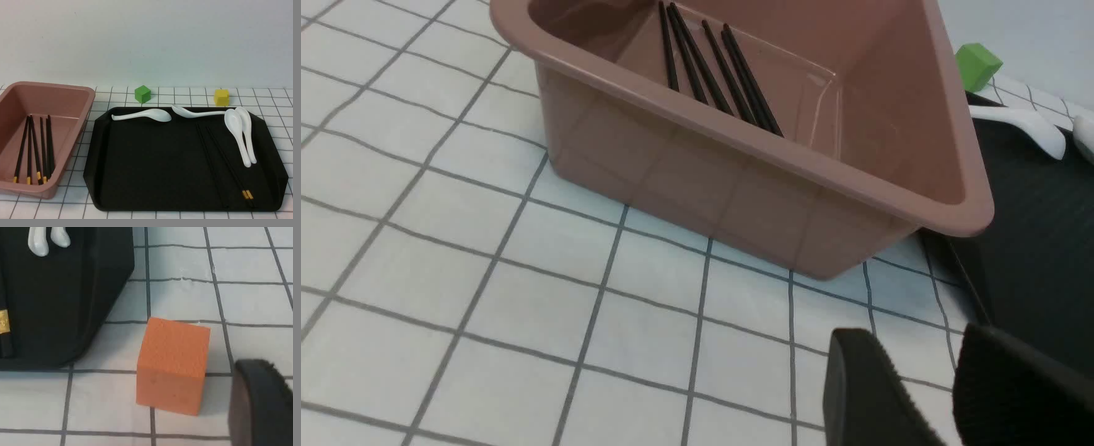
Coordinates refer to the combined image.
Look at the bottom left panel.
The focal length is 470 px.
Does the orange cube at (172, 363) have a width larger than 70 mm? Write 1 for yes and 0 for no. 0
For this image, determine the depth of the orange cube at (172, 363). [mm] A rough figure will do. 236 mm.
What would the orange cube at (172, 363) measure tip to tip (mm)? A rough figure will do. 48 mm.
